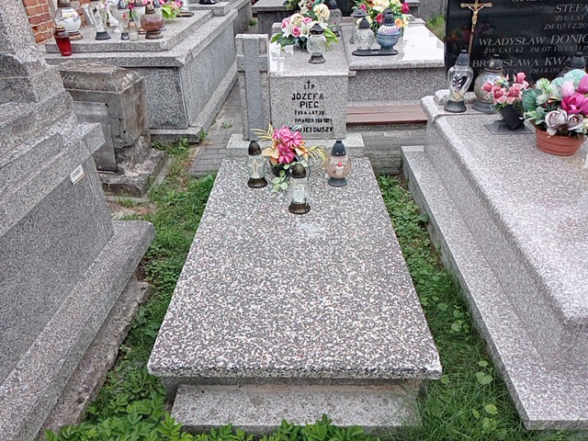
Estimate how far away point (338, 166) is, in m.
2.45
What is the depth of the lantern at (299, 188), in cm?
222.5
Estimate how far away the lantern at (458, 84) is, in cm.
266.3
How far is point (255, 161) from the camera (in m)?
2.43
